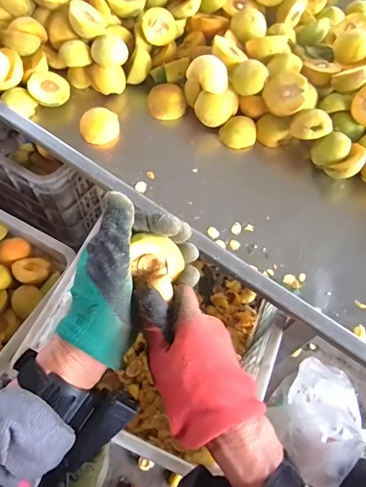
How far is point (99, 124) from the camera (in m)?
0.610
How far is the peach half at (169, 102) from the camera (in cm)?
65.6
